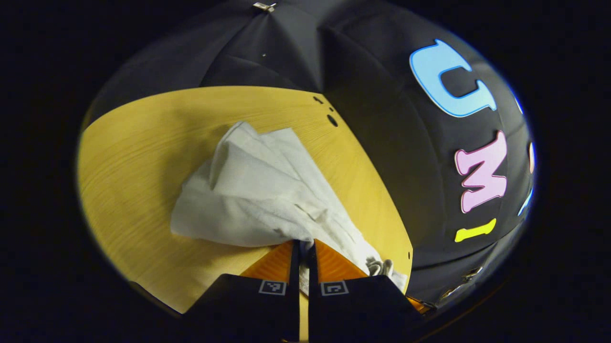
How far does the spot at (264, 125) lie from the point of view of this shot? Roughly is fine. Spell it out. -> Twenty-three centimetres.
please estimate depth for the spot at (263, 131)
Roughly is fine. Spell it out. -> Twenty-two centimetres.
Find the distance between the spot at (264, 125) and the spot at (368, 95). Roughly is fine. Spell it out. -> Forty-three centimetres.
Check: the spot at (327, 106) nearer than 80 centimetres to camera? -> Yes.
